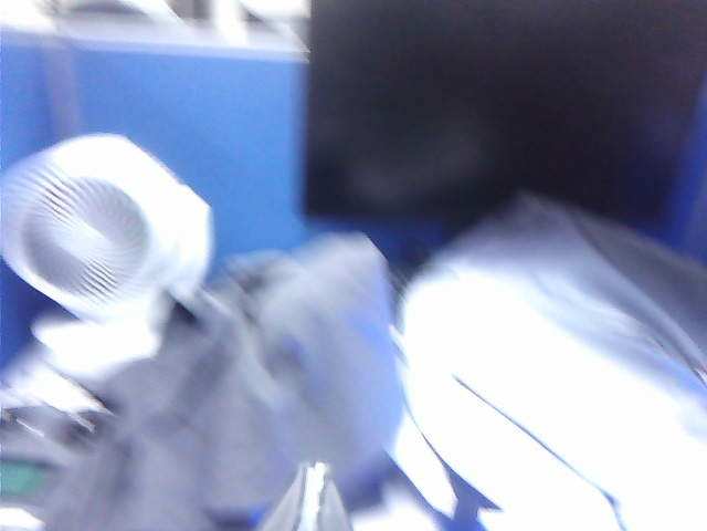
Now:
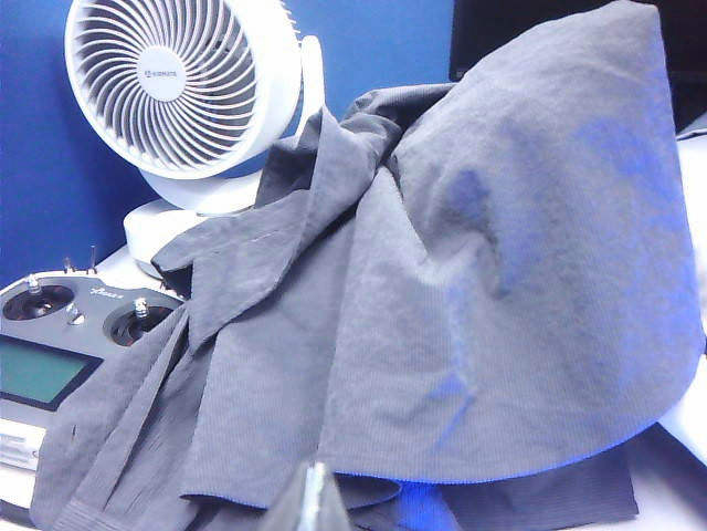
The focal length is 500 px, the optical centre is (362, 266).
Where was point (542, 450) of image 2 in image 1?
hidden
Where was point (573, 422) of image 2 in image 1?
[342, 467]
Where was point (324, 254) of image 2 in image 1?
[211, 384]
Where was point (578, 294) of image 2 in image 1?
[344, 402]
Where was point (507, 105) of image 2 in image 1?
[309, 301]
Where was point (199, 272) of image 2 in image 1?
[129, 398]
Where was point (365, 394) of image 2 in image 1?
[238, 467]
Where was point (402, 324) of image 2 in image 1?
[257, 425]
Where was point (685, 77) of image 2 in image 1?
[444, 214]
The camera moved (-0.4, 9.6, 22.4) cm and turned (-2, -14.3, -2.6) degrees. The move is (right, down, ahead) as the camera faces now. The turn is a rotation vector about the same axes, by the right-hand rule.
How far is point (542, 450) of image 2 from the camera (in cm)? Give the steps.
Same point in image 1: hidden, so can't triangulate
Depth ≈ 21.4 cm
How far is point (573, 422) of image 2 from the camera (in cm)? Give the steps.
Same point in image 1: (342, 467)
Lens distortion: small
Corrected for the turn = (342, 467) rotated by (2, 14.3, 2.6) degrees = (459, 452)
Parallax in x = 459 − 573 = -114 px
Pixels from centre = 459 − 362 = 97 px
Depth = (focal length × move right − pixels from centre × move ahead) / parallax = (500 × (-0.4) − 97 × 22.4) / (-114) = (-200 − 2172.8) / (-114) = -2372.8 / (-114) = 20.8 cm
